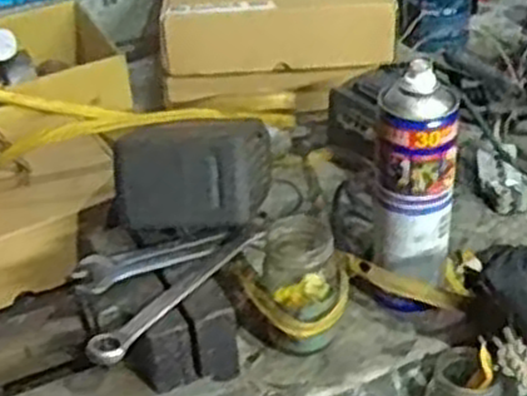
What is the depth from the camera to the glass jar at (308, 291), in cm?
72.9
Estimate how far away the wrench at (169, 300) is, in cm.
66.2
